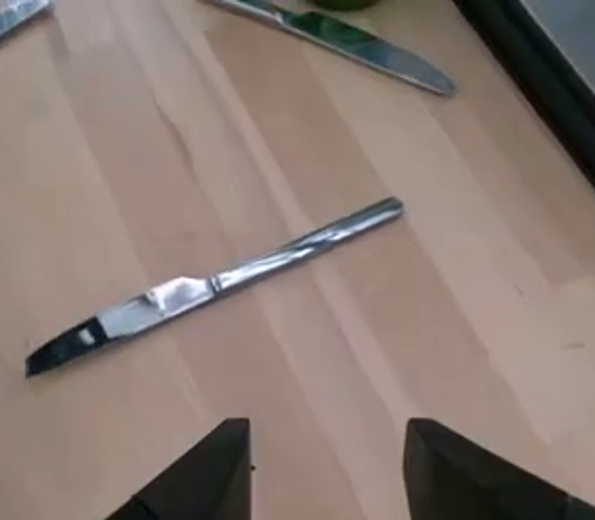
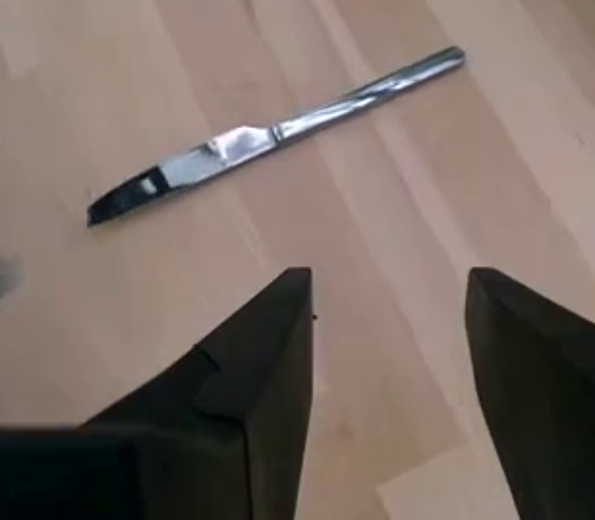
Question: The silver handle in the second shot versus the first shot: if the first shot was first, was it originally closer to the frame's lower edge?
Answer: Yes.

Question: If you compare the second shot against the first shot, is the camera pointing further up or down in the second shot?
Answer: Down.

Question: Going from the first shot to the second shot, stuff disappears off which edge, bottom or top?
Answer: Top.

